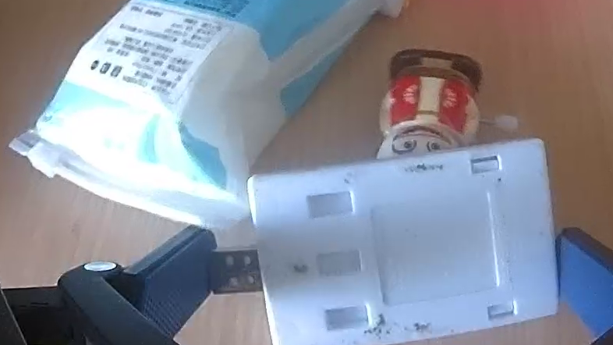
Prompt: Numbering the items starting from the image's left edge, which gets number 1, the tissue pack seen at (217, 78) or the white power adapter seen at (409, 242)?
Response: The tissue pack

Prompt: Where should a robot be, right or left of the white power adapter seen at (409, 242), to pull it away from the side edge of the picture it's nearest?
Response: Left

